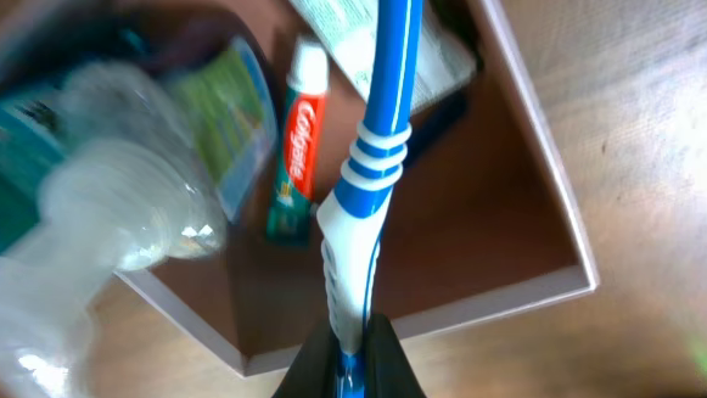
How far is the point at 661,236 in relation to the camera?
0.834 ft

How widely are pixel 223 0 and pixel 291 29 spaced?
0.122ft

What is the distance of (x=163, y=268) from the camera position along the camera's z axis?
0.21 meters

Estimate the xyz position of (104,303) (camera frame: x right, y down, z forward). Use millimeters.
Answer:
(-234, 98, 362)

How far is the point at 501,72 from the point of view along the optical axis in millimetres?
202

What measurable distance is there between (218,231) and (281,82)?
10.0cm

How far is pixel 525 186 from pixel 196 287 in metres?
0.20

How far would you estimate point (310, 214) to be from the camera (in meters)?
0.26

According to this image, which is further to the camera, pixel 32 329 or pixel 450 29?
pixel 450 29

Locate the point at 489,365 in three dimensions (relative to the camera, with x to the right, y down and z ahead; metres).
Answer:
(0.119, 0.146, 0.352)

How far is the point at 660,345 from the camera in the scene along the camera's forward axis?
31.3 centimetres

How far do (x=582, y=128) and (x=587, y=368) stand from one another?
22.9cm

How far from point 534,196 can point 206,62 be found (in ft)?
0.59

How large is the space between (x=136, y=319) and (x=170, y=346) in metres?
0.04

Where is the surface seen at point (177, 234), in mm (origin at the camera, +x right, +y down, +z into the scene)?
(-59, 12, 130)

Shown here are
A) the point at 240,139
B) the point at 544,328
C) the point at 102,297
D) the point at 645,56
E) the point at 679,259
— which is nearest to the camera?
the point at 240,139

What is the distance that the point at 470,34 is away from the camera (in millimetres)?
181

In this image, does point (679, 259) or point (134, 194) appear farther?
point (679, 259)

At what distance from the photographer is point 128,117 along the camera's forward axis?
0.12 m

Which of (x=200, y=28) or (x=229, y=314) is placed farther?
(x=229, y=314)

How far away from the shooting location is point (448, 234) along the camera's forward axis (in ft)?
0.78

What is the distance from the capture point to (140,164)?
121 mm

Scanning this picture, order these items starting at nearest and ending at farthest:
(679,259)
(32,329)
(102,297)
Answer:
(32,329), (679,259), (102,297)
